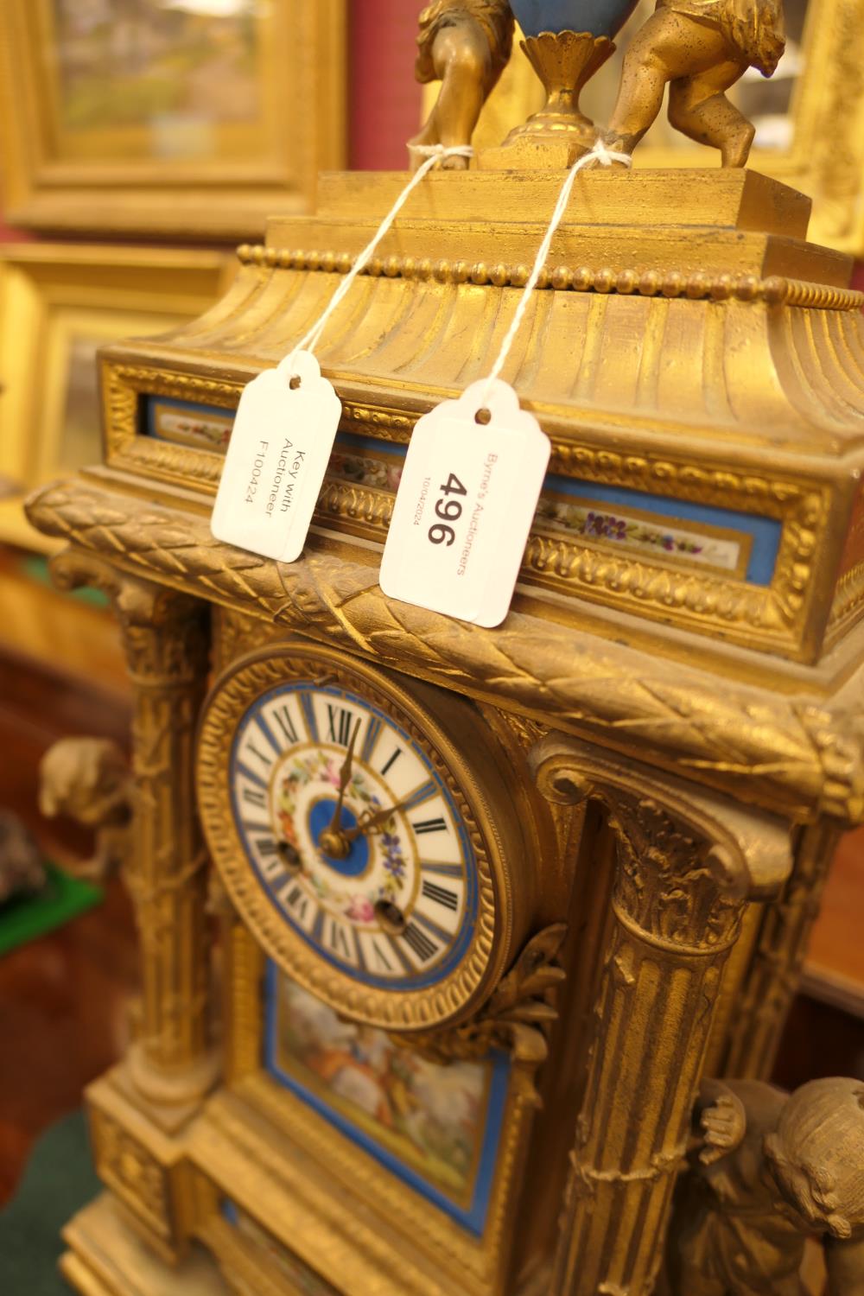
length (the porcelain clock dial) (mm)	114
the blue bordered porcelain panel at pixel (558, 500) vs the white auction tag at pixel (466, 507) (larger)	blue bordered porcelain panel
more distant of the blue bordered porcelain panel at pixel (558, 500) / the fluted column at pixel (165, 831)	fluted column
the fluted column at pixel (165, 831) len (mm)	177
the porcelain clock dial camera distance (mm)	334
